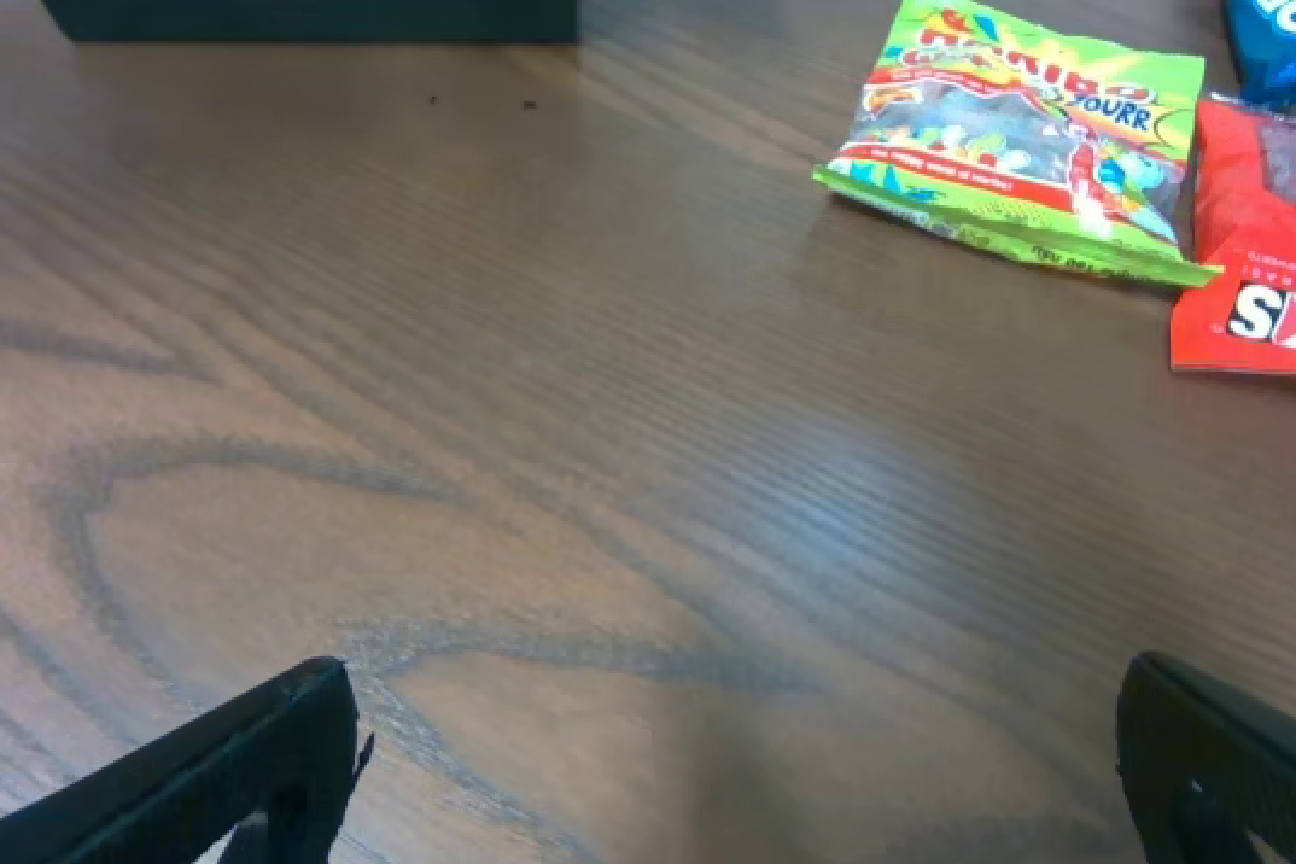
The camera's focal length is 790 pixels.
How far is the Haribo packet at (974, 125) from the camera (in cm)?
31.7
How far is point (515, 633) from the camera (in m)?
0.198
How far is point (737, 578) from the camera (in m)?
0.213
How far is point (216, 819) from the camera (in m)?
0.072
